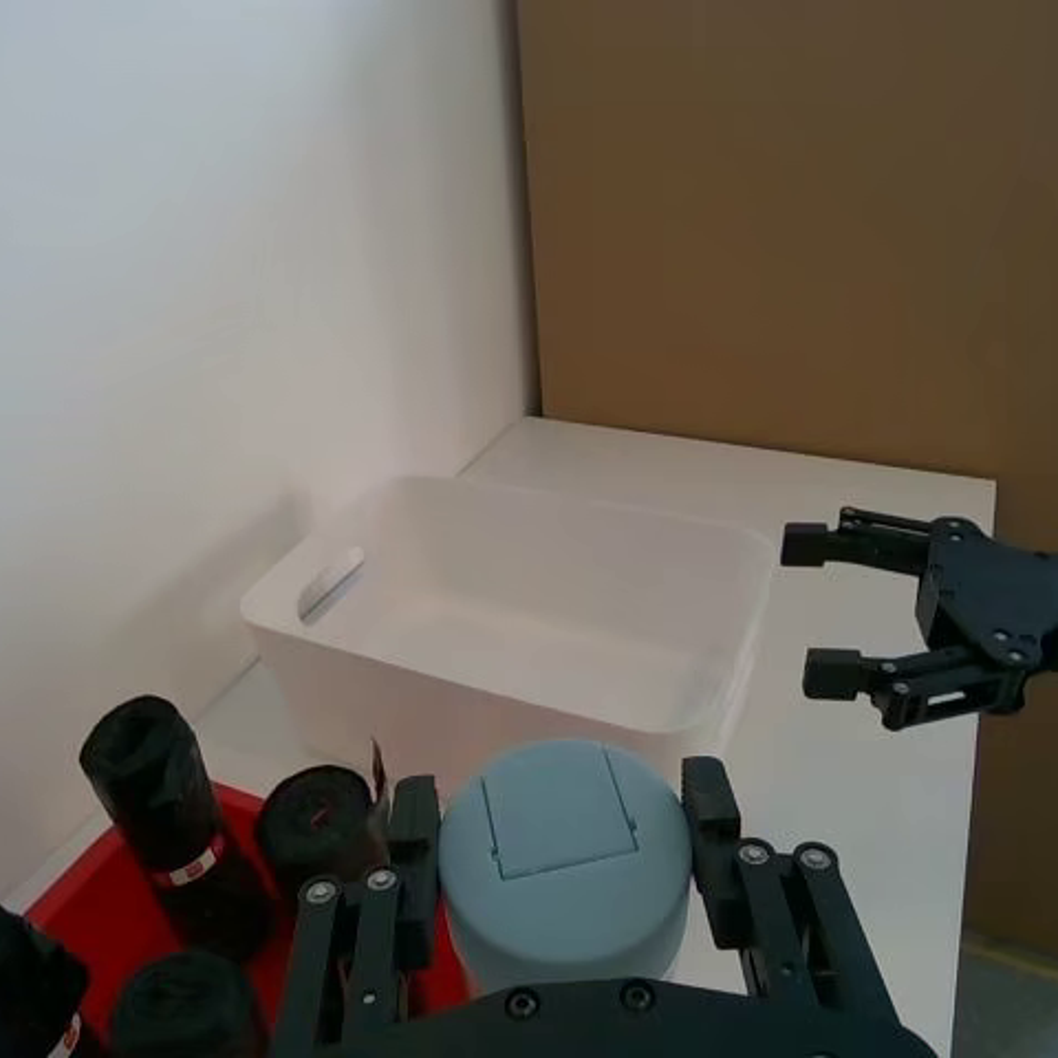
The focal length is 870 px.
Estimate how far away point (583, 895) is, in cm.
16.4
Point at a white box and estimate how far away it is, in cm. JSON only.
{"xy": [457, 622], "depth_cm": 67.6}
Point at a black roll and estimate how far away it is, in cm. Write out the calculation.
Pixel: (186, 1008)
Endpoints: (117, 1003), (256, 1003)
Size in the image = 256 - 117 = 139 px
True size ≈ 4.2 cm
Depth = focal length × true size / size in the image = 870 × 4.2 / 139 = 26.3 cm
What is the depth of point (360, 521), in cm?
63.5
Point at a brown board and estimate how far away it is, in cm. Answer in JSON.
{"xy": [902, 232], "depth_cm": 73.2}
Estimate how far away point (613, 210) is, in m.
0.832
